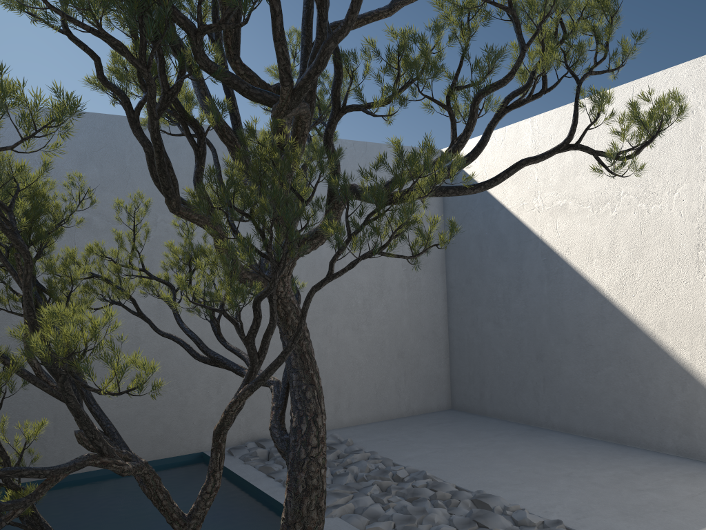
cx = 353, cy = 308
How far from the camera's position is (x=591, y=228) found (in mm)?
4908

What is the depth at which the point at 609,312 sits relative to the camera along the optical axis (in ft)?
15.8

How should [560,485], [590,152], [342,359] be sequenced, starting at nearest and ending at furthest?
1. [590,152]
2. [560,485]
3. [342,359]

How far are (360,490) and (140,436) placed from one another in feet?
6.58

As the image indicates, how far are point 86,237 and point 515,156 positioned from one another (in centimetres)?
373

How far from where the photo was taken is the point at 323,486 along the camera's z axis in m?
2.29

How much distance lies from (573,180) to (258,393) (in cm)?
323

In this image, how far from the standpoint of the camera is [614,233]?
15.5ft

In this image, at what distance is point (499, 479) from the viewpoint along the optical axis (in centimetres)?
403

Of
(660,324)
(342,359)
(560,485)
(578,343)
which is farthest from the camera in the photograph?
(342,359)

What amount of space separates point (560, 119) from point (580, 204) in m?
0.75

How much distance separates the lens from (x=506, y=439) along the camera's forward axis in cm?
507

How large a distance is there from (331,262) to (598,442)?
3.90 m

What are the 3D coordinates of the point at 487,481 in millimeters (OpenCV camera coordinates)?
(880, 1128, 4002)

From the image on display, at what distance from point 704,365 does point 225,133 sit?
3638 mm

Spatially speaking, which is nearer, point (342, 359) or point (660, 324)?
point (660, 324)

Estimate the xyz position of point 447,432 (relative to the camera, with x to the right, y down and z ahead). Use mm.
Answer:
(846, 1097, 5439)

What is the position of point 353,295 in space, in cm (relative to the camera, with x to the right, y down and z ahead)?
(0, -13, 589)

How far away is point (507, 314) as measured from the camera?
5740 mm

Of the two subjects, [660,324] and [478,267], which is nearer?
[660,324]

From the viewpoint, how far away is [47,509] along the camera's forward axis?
3.98m

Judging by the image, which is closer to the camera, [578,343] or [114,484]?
[114,484]

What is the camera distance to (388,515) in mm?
3451
